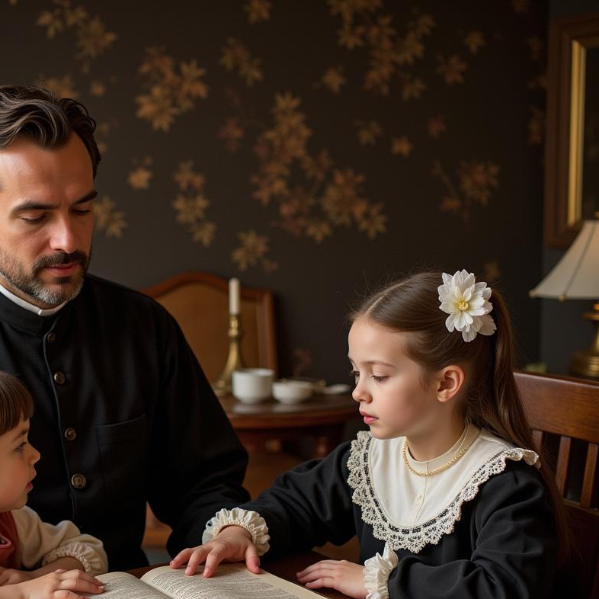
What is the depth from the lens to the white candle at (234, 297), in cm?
375.6
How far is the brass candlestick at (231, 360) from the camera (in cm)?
381.8
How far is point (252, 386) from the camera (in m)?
3.551
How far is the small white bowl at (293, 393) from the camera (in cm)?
355.7
